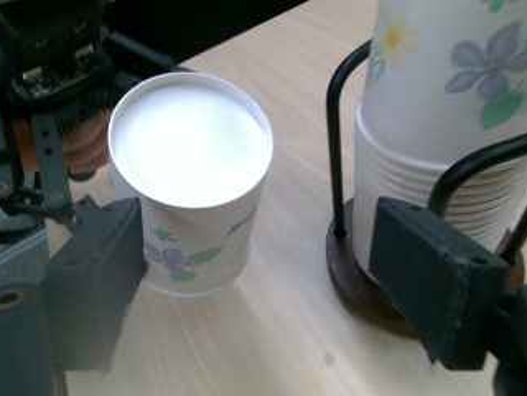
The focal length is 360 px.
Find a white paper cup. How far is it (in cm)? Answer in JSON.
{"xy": [190, 127], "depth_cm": 12.1}
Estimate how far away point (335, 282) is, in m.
0.22
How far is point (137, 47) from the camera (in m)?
0.19
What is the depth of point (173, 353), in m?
0.23
